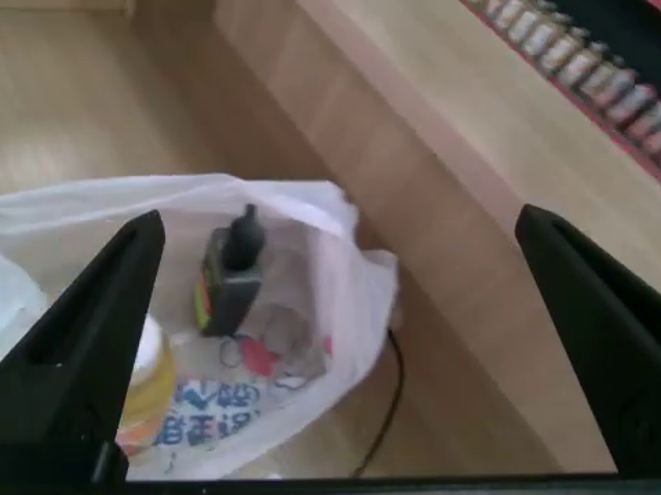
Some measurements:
In camera coordinates, the surface at (32, 215) has a depth of 32 cm.
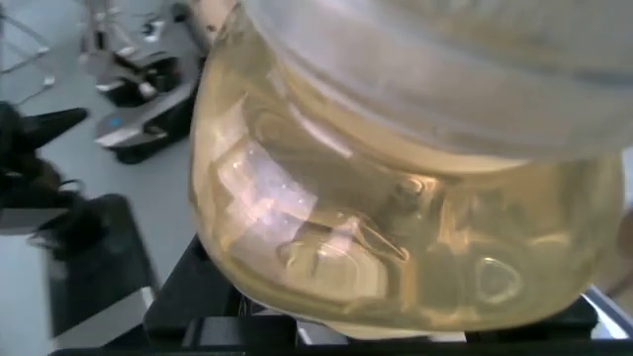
In camera coordinates, the surface at (25, 222) has a depth of 53 cm.
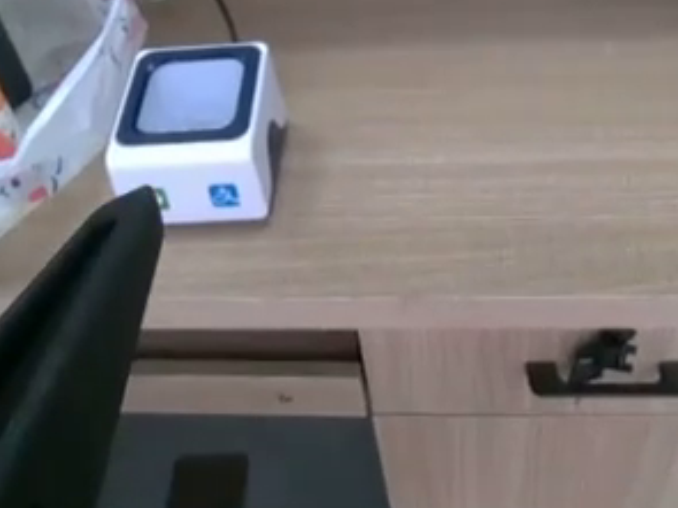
In camera coordinates, the surface at (242, 47) has a depth of 50 cm.
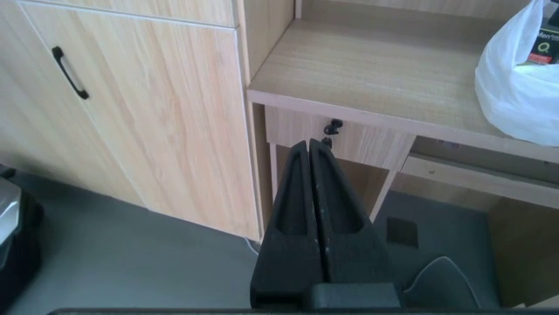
In camera coordinates, the bag at (524, 74) has a depth of 40 cm.
